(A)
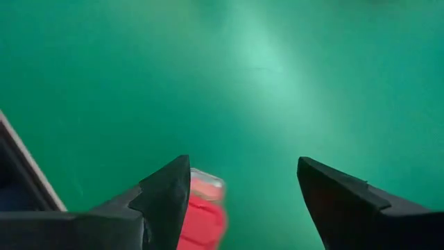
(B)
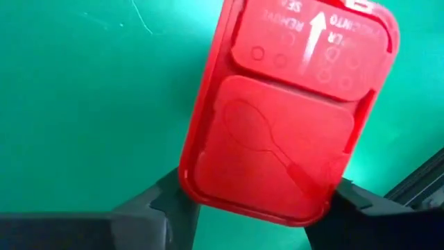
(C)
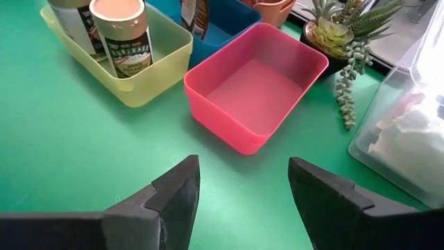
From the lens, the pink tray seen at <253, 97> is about 35.1 cm away.
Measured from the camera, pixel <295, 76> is 36.9 cm away.
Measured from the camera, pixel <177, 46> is 34.1 cm away.
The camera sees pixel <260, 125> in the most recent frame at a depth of 32.6 cm.
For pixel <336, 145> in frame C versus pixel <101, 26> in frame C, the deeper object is pixel <336, 145> in frame C.
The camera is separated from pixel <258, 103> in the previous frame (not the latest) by 6.1 cm.
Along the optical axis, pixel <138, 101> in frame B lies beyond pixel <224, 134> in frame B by 7.2 cm.
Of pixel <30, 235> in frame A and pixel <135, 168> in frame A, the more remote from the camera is pixel <135, 168> in frame A.
